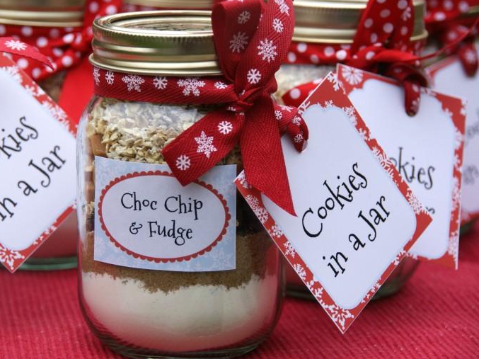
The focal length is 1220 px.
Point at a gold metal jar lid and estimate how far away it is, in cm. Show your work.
Pixel: (337, 15)
Opposite edges: (295, 12), (422, 18)
Apparent size = √((422 - 295)² + (18 - 12)²) = 127 px
Actual size ≈ 5.9 cm
Distance = focal length · actual size / apparent size = 1220 · 5.9 / 127 = 56.7 cm
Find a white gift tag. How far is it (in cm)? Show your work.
Pixel: (340, 208)
Opposite edges: (325, 78), (351, 323)
Apparent size = √((351 - 325)² + (323 - 78)²) = 246 px
Actual size ≈ 10.2 cm
Distance = focal length · actual size / apparent size = 1220 · 10.2 / 246 = 50.6 cm
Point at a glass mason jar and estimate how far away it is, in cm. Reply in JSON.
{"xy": [305, 70], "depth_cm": 57.5}
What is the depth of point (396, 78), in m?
0.570
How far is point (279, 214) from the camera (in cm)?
49.6
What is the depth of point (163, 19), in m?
0.534
